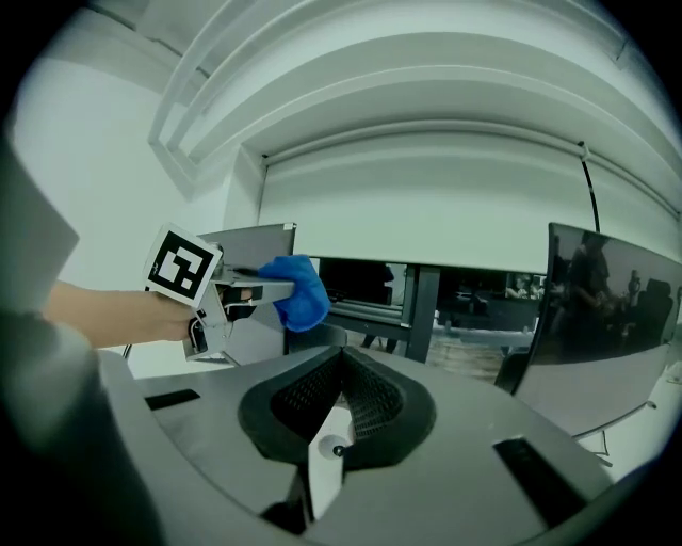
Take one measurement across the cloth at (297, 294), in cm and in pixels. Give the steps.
Actual size ≈ 12.3 cm
Edges: (279, 256), (313, 327)
Apparent size = √((313 - 279)² + (327 - 256)²) = 79 px
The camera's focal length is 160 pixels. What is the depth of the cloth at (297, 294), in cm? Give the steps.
Distance = focal length × actual size / apparent size = 160 × 12.3 / 79 = 24.9 cm
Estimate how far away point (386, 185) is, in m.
0.587
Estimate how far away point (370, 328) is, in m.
0.659
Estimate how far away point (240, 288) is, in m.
0.186
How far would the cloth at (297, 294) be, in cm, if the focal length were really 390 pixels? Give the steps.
Distance = focal length × actual size / apparent size = 390 × 12.3 / 79 = 60.7 cm
